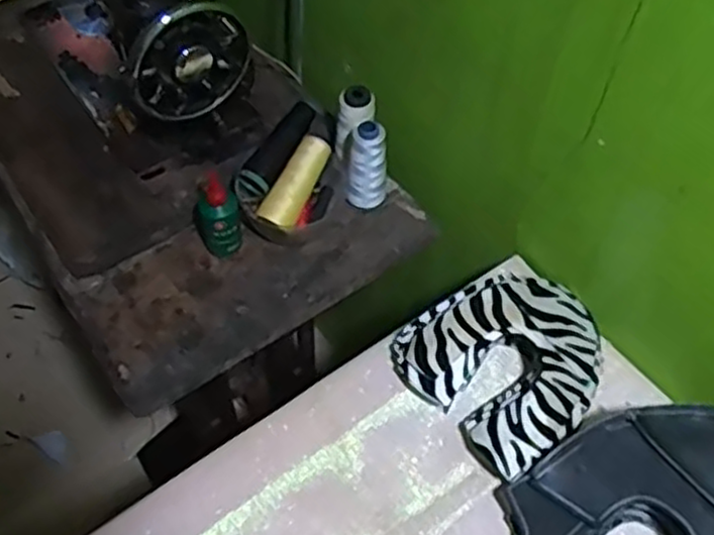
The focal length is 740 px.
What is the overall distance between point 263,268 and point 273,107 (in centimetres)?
29.4

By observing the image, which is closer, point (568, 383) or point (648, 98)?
point (648, 98)

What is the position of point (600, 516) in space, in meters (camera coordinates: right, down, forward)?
(0.198, 0.202, 0.634)

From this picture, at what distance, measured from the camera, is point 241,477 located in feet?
2.247

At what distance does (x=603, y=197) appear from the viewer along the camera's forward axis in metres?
0.681

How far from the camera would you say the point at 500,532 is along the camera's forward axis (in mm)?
666

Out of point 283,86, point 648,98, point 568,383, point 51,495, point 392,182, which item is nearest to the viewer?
point 648,98

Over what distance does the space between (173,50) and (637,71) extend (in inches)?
17.58

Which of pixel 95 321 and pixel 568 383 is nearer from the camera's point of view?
pixel 568 383

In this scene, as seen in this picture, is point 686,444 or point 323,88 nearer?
point 686,444

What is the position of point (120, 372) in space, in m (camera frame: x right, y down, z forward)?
(-0.239, 0.105, 0.750)

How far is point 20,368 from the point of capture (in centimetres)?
165.4

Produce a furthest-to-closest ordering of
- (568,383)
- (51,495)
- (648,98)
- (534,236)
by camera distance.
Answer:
(51,495) > (534,236) > (568,383) > (648,98)

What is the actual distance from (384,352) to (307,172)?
218 millimetres

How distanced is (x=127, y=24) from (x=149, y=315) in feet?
1.025

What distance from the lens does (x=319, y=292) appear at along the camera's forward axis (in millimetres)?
812

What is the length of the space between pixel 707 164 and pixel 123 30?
58.6 cm

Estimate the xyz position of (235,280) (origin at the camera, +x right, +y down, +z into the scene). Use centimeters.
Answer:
(-13.4, 1.3, 81.7)

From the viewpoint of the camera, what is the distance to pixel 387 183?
88.6 cm

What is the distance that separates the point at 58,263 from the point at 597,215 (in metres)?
0.581

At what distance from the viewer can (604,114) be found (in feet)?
2.070

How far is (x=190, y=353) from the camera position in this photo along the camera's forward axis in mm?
759

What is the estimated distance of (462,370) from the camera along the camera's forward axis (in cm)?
69.5
